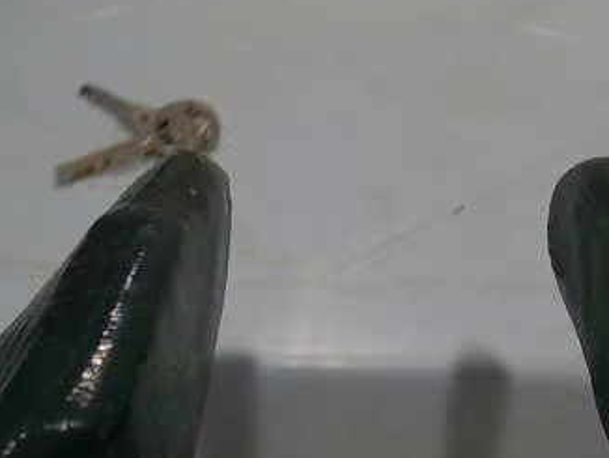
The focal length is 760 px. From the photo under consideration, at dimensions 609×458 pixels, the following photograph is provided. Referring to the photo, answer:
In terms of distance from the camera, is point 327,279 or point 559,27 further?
point 559,27

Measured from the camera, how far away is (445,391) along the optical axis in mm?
194

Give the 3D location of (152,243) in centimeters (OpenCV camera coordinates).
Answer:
(-1.5, 0.1, 7.4)

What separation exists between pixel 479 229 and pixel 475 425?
6.3 centimetres

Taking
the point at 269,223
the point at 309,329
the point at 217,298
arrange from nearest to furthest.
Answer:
1. the point at 217,298
2. the point at 309,329
3. the point at 269,223

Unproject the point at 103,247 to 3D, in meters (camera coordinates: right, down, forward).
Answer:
(-0.019, 0.002, 0.074)

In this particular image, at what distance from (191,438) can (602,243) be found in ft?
0.17

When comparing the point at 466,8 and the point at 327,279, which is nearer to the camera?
the point at 327,279

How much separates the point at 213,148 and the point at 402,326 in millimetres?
105

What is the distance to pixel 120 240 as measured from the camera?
0.07 metres

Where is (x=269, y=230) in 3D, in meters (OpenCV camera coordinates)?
(-0.011, 0.000, 0.234)

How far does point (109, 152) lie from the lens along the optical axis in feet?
0.86

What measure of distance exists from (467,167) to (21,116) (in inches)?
6.62

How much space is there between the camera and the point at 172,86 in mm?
313

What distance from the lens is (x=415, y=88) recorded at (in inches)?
12.68

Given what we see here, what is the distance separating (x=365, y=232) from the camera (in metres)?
0.23

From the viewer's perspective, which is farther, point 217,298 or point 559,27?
point 559,27

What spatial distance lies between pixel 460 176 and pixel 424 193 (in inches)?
0.71

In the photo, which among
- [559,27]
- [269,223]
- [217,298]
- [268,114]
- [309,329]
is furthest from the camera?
[559,27]

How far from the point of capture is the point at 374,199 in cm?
25.0

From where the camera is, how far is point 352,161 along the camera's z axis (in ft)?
0.88

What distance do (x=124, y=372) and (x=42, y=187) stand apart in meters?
0.20

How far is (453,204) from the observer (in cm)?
24.7
